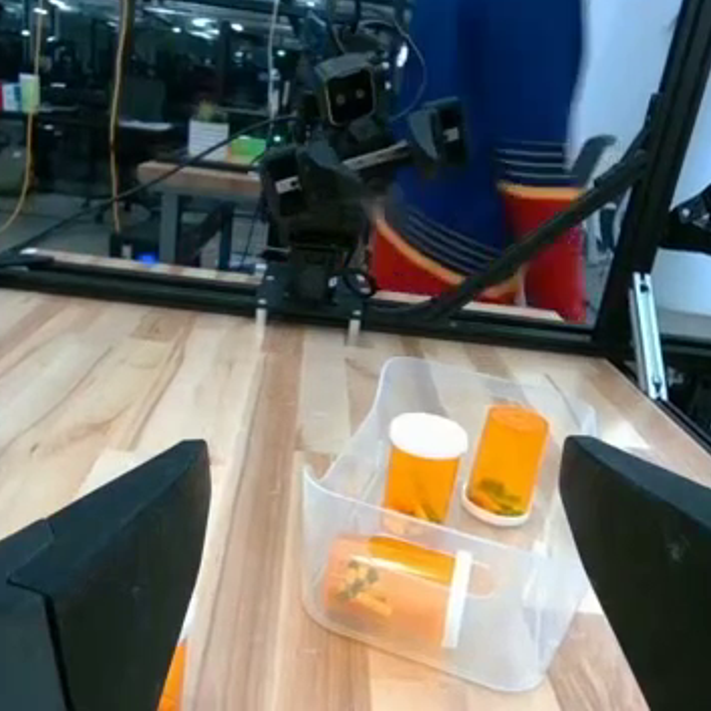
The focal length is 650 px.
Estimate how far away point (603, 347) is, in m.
0.79
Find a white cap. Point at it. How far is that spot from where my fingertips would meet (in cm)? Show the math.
Where the fingertips would meet: at (394, 469), depth ≈ 11.0 cm
White cap: at (430, 436), depth ≈ 38.6 cm
Ahead = object depth - fingertip depth = 38.6 - 11.0 = 27.6 cm
Right of the fingertips ≈ 4.7 cm
Down from the fingertips ≈ 2.8 cm
Straight-line distance = √(ahead² + right² + down²) = √(27.6² + 4.7² + 2.8²) = 28.1 cm
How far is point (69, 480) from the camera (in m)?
0.43
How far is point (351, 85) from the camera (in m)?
0.56
